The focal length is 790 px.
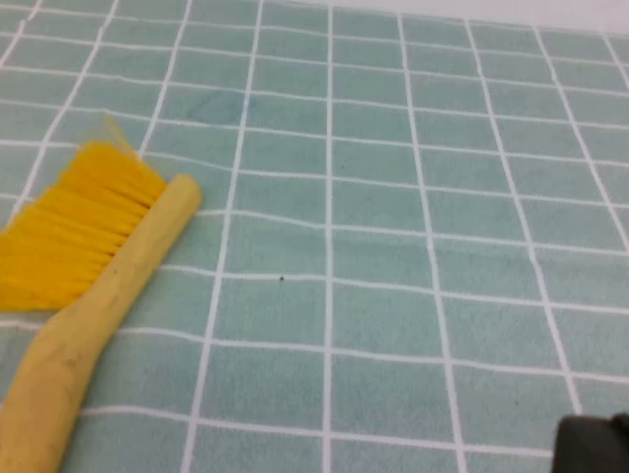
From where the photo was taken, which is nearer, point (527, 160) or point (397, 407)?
point (397, 407)

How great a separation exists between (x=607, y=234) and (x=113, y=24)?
328mm

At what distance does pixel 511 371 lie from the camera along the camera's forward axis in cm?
32.5

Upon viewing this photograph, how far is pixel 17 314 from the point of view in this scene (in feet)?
1.033

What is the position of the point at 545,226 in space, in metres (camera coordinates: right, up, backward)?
(0.116, 0.005, -0.405)

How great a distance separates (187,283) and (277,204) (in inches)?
2.86

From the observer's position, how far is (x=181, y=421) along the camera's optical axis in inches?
11.22

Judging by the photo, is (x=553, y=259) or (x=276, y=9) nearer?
(x=553, y=259)

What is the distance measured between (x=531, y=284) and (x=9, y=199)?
0.244m

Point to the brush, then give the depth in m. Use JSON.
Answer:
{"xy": [78, 309], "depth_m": 0.302}

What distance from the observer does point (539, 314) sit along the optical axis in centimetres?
35.3

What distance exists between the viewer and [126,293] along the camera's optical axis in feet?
1.039

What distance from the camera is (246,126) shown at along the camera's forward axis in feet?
1.456

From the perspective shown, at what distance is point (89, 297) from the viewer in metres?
0.309

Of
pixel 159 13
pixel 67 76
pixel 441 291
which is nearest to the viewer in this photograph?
pixel 441 291

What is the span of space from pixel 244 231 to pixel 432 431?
0.433ft

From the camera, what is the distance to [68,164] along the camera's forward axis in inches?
15.61

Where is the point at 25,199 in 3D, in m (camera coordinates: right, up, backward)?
(-0.135, 0.017, -0.372)
